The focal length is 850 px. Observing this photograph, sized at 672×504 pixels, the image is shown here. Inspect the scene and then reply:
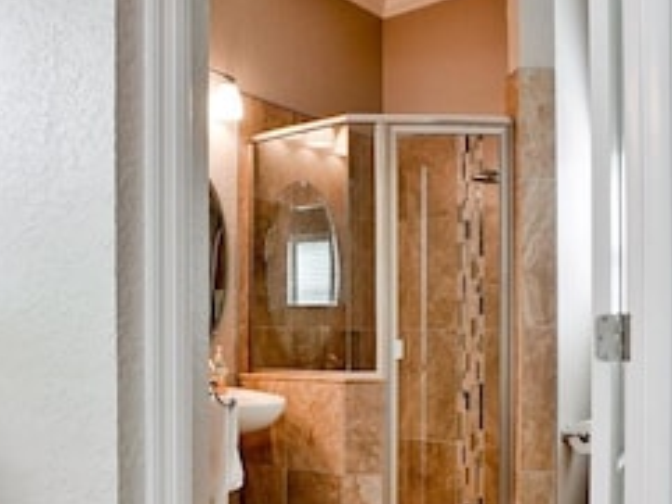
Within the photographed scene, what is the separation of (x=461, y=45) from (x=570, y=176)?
4.14 ft

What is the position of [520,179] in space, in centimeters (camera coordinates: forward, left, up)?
(369, -75, 29)

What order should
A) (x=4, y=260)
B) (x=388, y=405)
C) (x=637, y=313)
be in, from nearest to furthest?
(x=637, y=313)
(x=4, y=260)
(x=388, y=405)

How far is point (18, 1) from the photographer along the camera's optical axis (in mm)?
1790

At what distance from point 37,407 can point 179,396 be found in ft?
1.09

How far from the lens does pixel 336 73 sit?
15.0ft

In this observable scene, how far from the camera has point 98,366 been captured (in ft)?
5.01

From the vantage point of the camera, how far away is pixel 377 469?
3.53 meters

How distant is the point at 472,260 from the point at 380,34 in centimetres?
176

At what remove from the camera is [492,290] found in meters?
3.71

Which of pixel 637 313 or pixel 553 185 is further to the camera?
pixel 553 185

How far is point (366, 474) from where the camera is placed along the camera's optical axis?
11.5 feet

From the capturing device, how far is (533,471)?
139 inches

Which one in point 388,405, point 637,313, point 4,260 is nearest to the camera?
point 637,313

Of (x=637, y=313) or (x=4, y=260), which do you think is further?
(x=4, y=260)

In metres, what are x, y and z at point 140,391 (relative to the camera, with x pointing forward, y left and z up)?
(1.52, 0.36, -0.26)

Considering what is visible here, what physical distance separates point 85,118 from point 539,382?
249 cm

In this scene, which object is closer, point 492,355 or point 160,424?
point 160,424

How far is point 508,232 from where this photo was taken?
3.73 metres

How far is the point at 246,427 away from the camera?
329 cm

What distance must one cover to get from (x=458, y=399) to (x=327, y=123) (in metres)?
1.33

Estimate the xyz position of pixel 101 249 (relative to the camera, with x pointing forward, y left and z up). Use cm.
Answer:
(154, 43, 0)

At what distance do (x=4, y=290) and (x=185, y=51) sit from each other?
64cm
